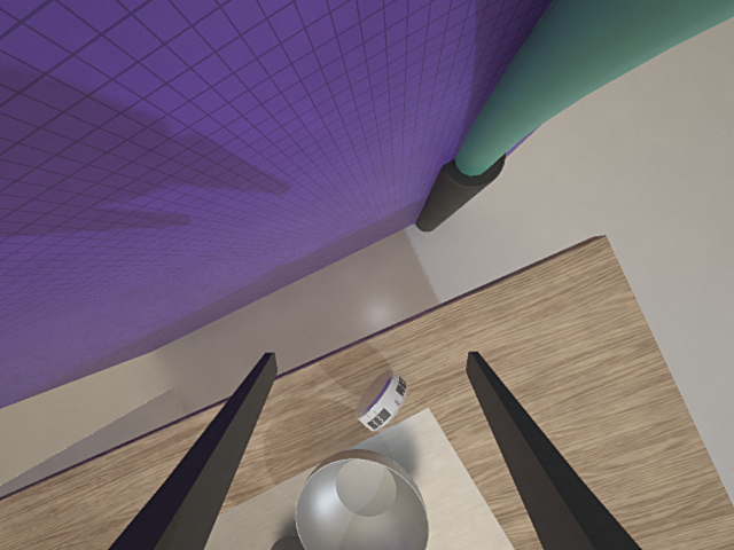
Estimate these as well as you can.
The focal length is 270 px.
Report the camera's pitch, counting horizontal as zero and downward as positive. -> Roughly 82°.
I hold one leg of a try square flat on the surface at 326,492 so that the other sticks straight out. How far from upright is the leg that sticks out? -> Roughly 34°.
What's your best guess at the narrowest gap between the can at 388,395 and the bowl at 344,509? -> Roughly 1.5 inches.
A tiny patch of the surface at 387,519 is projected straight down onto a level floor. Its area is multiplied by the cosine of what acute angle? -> Roughly 31°.
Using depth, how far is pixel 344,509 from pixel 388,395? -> Roughly 10.2 inches.
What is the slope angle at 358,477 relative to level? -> Roughly 0°.
